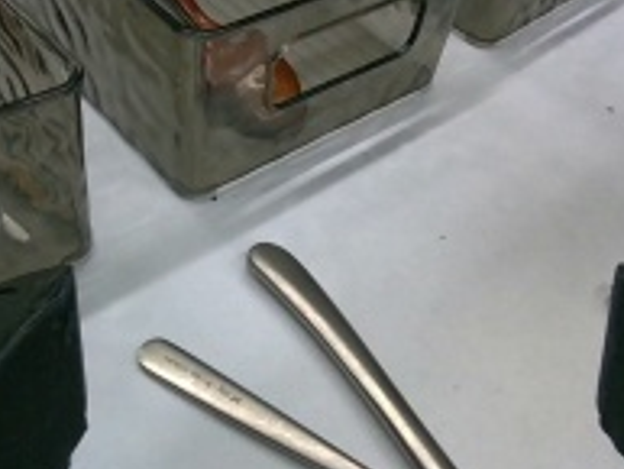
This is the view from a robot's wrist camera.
- Distance from camera: which is greater, the surface at <583, 363> or the surface at <483, 173>?
- the surface at <483, 173>
- From this vantage point, how far off is the surface at <244, 305>?
- 9.7 in
- The surface at <499, 79> or the surface at <37, 263>, which one's closer?
- the surface at <37, 263>
- Would you say the surface at <467, 173> is behind the surface at <386, 396>, depth-wise, from the camera's view? Return a boolean.
- true
